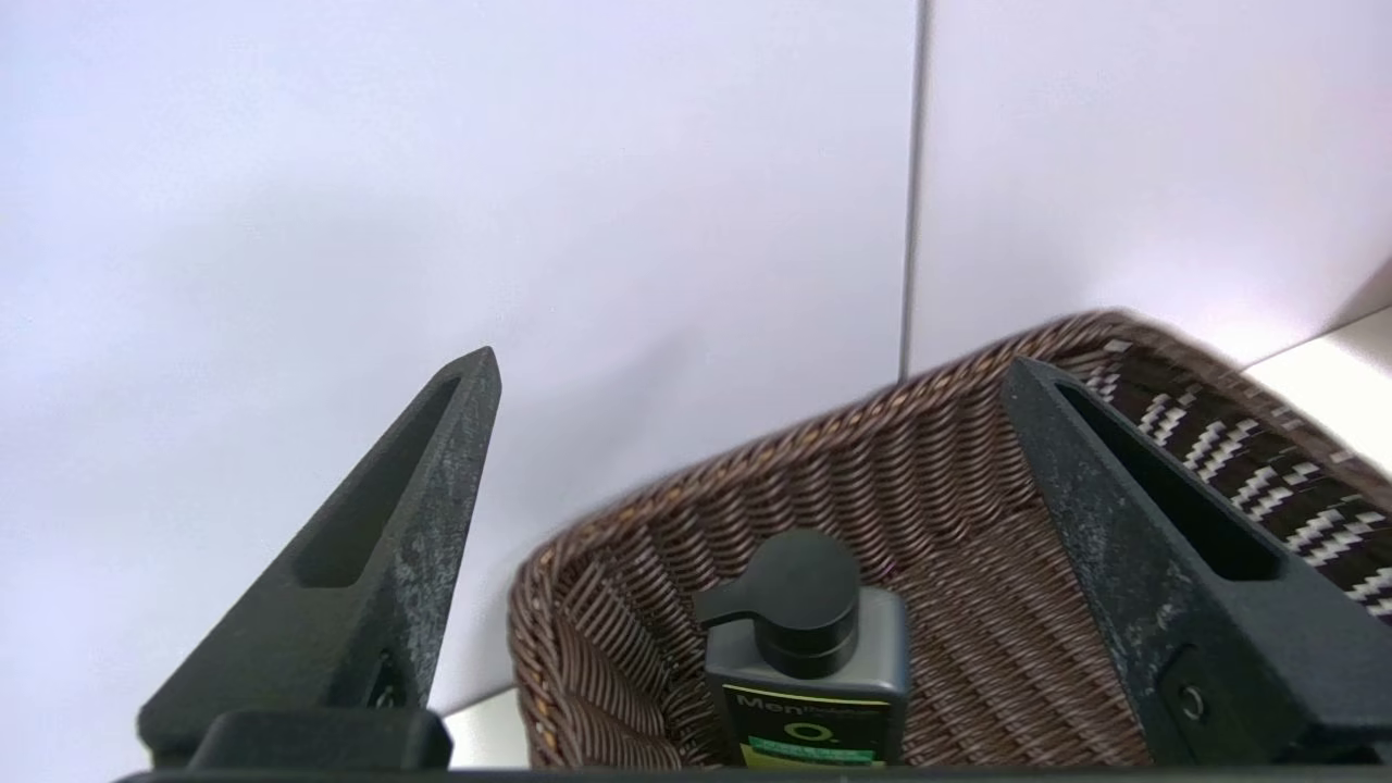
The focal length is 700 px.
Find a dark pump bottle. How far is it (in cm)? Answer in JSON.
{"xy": [807, 651], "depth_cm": 19.7}
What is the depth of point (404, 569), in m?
0.081
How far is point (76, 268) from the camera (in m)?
0.166
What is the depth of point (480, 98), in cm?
17.3
